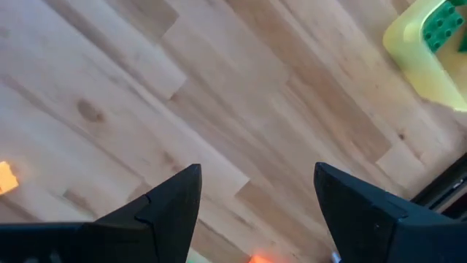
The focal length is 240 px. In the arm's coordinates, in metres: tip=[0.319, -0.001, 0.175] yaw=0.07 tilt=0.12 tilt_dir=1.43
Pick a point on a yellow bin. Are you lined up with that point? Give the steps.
Yellow bin: pixel (436, 82)
Where the gripper would land: (242, 110)
Offset right in the picture ≈ 0.203 m
Offset up in the picture ≈ 0.037 m
Picture right, in the arm's axes = (cos(yaw), sin(yaw)) = (cos(0.07), sin(0.07)) = (0.998, 0.070)
Picture up, in the arm's axes = (-sin(yaw), cos(yaw)) = (-0.070, 0.998)
Move = offset right × picture right + offset up × picture up = 0.203 × (0.998, 0.070) + 0.037 × (-0.070, 0.998) = (0.200, 0.051) m
New position = tip + move = (0.319, -0.001) + (0.200, 0.051) = (0.519, 0.050) m
Length of the move = √(0.200² + 0.051²) = 0.206 m
Lined up (within 0.02 m)? 0.206 ≥ 0.02, so no
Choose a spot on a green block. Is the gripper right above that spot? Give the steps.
Green block: pixel (445, 21)
Where the gripper would land: (242, 110)
Offset right in the picture ≈ 0.220 m
Offset up in the picture ≈ 0.102 m
Picture right, in the arm's axes = (cos(yaw), sin(yaw)) = (cos(0.07), sin(0.07)) = (0.998, 0.070)
Picture up, in the arm's axes = (-sin(yaw), cos(yaw)) = (-0.070, 0.998)
Move = offset right × picture right + offset up × picture up = 0.220 × (0.998, 0.070) + 0.102 × (-0.070, 0.998) = (0.212, 0.117) m
New position = tip + move = (0.319, -0.001) + (0.212, 0.117) = (0.531, 0.116) m
Length of the move = √(0.212² + 0.117²) = 0.242 m
Lined up (within 0.02 m)? 0.242 ≥ 0.02, so no
